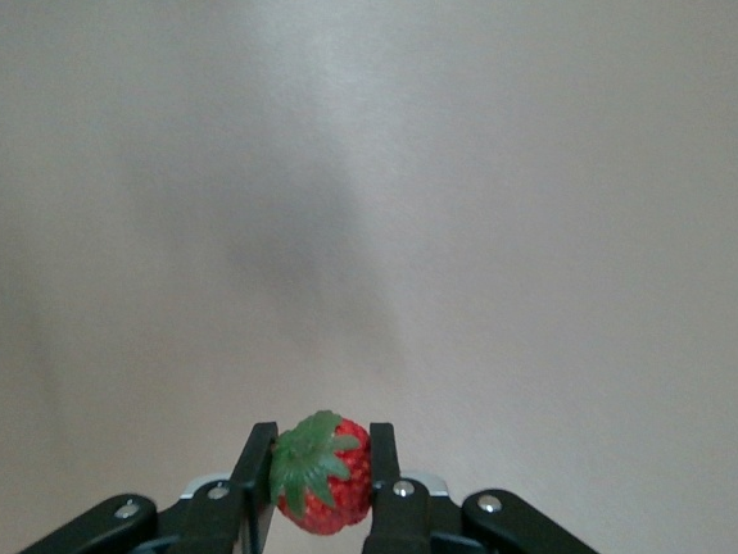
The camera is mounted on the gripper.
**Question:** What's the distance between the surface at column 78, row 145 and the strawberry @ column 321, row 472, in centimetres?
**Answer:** Just about 26.5 cm.

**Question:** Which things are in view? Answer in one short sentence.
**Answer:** A strawberry, a black gripper with metal screws and a plain greyish surface are in view.

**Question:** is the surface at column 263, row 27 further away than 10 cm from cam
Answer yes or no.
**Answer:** Yes

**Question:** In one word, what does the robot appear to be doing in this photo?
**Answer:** Grasping

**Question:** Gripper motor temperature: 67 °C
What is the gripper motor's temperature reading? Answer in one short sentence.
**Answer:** The gripper motor temperature reads 67 °C.

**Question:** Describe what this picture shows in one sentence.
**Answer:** A black two-fingered gripper holds a red strawberry with green leaves in front of a plain, pale grey surface.

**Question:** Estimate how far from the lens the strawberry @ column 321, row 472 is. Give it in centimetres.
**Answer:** The camera is 13.4 cm from the strawberry @ column 321, row 472.

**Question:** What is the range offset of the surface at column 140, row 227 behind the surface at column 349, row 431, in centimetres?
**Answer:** Close to 14.1 cm.

